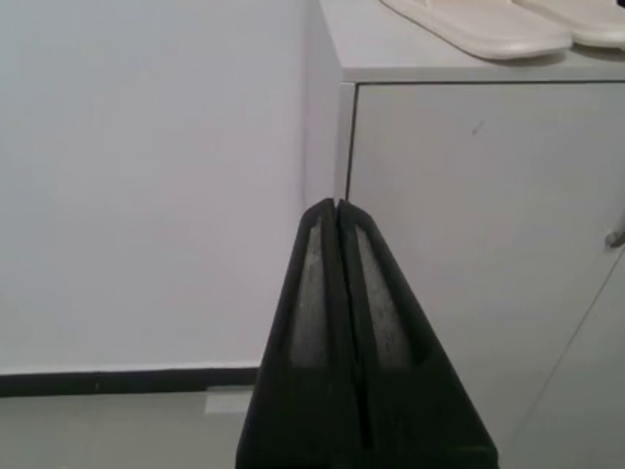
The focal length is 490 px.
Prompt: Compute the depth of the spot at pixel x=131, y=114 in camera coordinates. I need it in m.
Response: approximately 0.516 meters

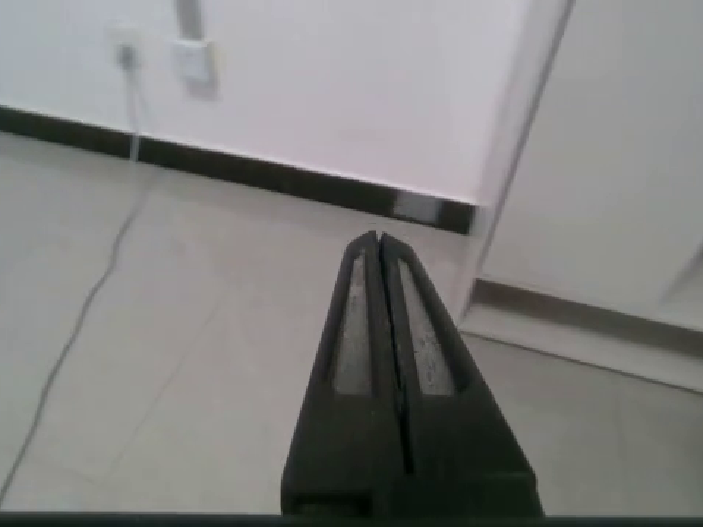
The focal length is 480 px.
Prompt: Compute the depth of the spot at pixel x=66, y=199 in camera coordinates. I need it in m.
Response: approximately 0.846 meters

